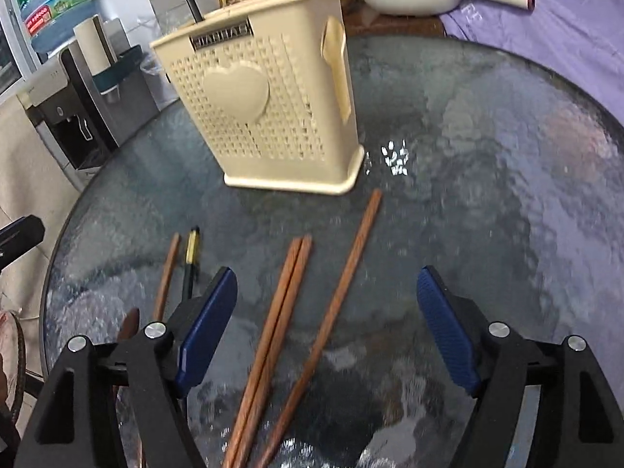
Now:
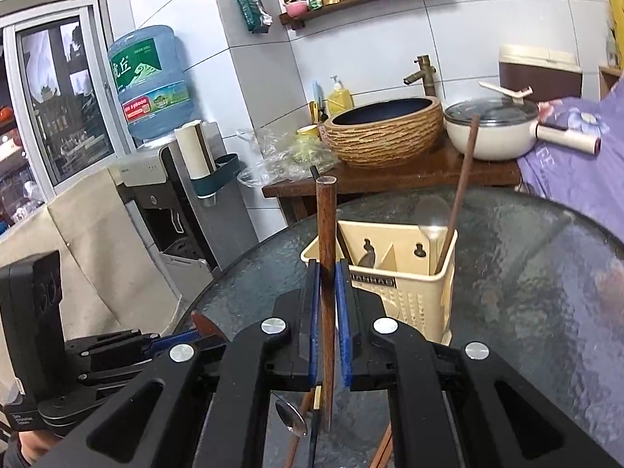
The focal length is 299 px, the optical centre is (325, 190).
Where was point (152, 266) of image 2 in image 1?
[69, 187]
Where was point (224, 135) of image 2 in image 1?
[127, 29]
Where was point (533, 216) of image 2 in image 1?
[456, 56]
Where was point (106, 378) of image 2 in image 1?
moved
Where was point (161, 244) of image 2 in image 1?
[75, 161]
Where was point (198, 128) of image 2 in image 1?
[96, 20]
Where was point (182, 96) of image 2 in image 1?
out of view
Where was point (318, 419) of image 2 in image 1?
[193, 278]
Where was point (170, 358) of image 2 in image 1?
on the gripper
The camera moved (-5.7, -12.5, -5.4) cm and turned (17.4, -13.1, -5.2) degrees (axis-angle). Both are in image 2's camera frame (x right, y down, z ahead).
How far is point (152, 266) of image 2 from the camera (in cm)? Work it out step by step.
Match in image 1: (69, 187)
Lens distortion: too large to triangulate
Estimated depth ≈ 106.5 cm
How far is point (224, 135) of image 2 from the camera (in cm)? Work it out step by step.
Match in image 1: (127, 29)
Lens distortion: too large to triangulate
Estimated depth ≈ 103.5 cm
